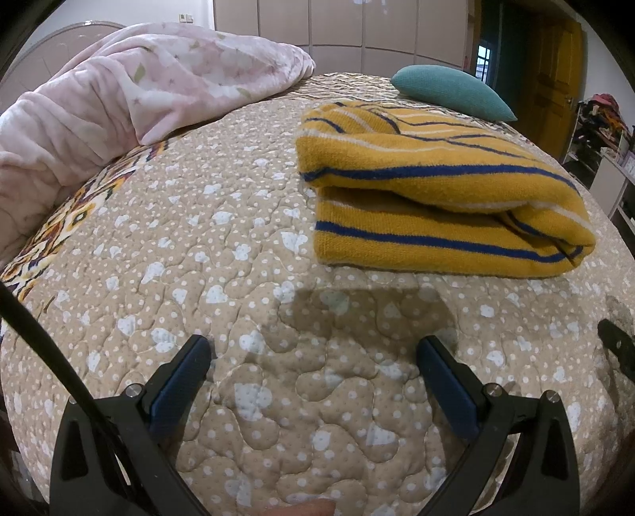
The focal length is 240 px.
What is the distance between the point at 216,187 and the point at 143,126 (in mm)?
338

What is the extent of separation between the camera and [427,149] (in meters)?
0.100

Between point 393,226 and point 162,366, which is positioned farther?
point 393,226

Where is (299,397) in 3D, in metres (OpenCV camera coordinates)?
(-0.006, 0.052, 0.087)

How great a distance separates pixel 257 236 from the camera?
5.96 inches

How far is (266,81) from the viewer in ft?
1.632

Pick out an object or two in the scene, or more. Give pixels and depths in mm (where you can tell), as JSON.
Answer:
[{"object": "wooden door", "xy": [556, 79]}, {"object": "teal pillow", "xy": [453, 91], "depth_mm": 497}, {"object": "pink floral blanket", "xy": [131, 91]}]

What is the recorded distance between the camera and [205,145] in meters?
0.275

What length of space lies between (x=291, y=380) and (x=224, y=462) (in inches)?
1.78

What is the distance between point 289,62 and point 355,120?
751mm

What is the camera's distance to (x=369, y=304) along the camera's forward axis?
4.63 inches

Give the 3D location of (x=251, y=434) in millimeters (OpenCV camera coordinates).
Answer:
(-24, 64, 75)

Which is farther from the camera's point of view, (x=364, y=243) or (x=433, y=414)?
(x=364, y=243)

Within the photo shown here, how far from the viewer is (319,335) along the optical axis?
10.7cm

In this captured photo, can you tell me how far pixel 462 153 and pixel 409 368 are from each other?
0.105 meters

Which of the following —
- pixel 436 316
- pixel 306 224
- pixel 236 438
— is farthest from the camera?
pixel 306 224

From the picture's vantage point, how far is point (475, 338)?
3.89 inches

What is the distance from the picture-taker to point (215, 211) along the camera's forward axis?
0.563 ft
